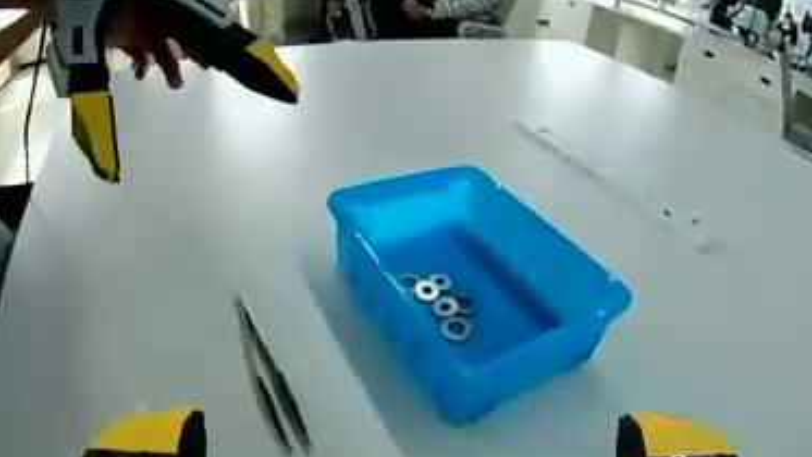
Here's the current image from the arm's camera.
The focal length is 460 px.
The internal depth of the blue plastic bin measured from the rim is 5.0 cm.
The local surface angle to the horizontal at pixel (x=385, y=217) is 84 degrees.
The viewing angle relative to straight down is 55 degrees.
